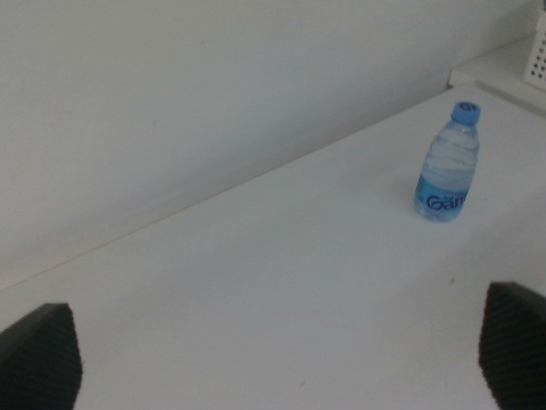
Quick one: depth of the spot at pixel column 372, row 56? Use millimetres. 876
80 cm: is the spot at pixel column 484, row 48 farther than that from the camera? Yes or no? Yes.
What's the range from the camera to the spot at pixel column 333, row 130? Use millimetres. 918
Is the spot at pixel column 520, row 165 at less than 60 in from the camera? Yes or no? Yes.
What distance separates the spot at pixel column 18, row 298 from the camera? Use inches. 22.9
